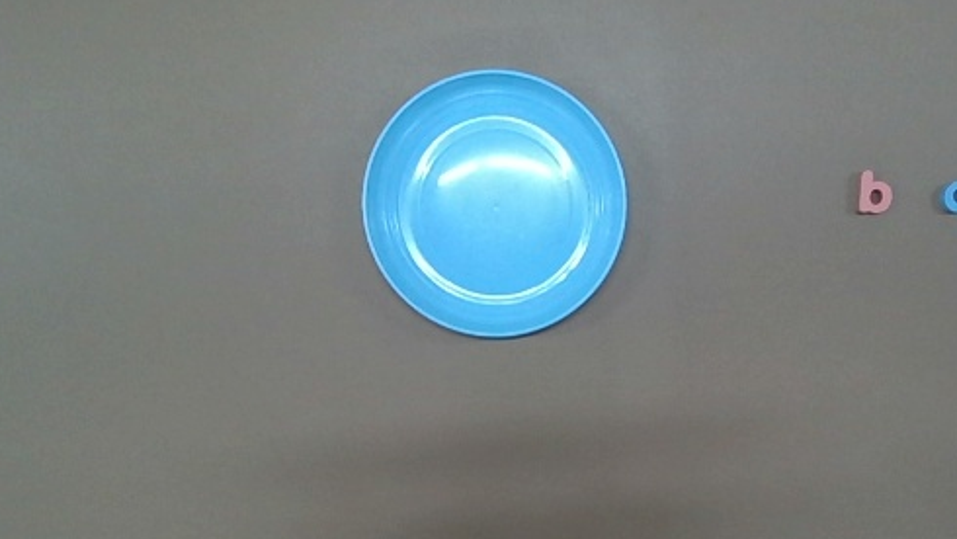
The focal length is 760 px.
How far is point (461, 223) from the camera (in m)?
0.583
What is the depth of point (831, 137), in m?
0.586
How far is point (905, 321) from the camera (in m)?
0.604
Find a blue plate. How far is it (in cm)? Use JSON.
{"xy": [495, 198], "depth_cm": 58.1}
